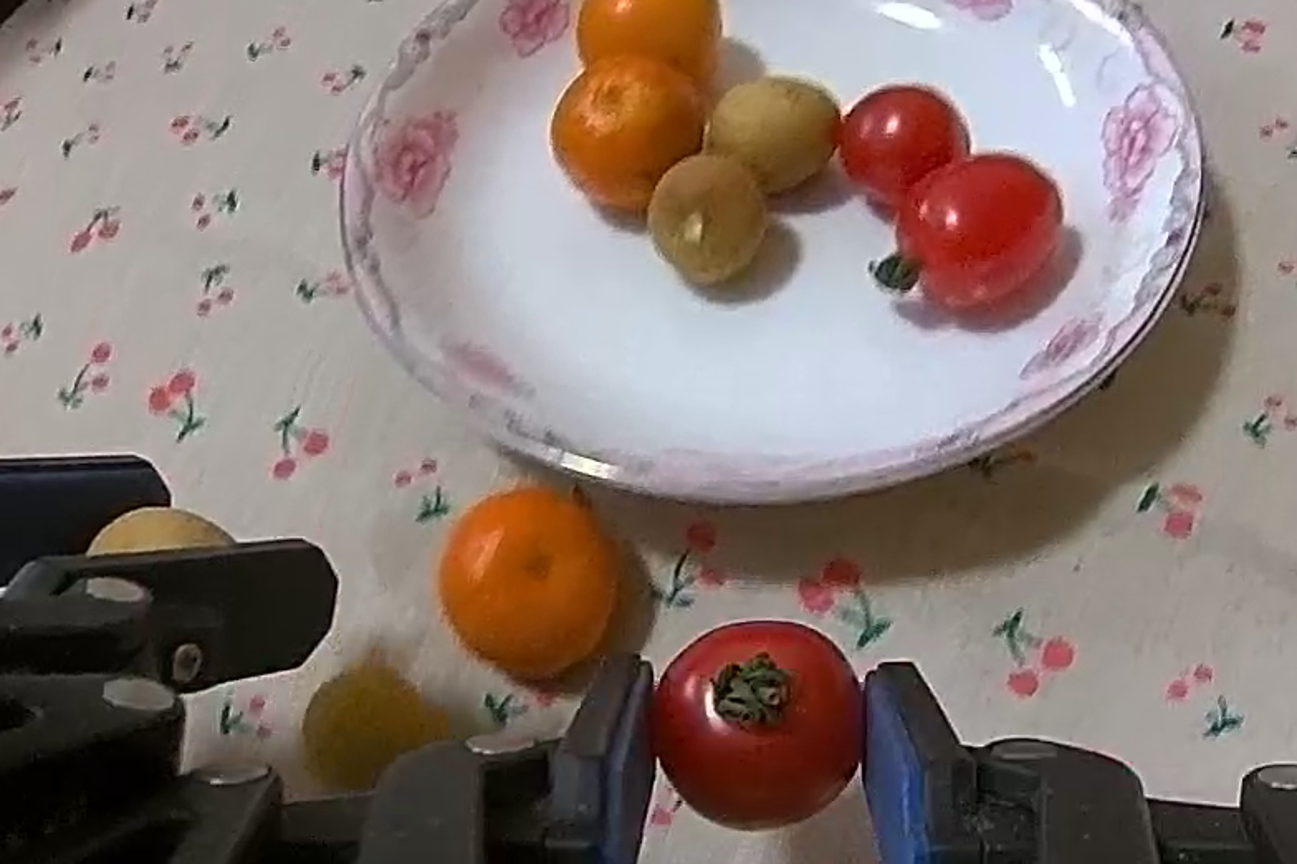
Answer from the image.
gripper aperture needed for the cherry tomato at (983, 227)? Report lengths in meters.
Probably around 0.03 m.
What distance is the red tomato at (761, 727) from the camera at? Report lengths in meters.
The red tomato at (761, 727) sits about 0.13 m away.
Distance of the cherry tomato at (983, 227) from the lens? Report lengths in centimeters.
Looks like 24 cm.
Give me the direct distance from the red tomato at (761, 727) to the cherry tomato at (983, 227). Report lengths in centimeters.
Around 14 cm, point to point.
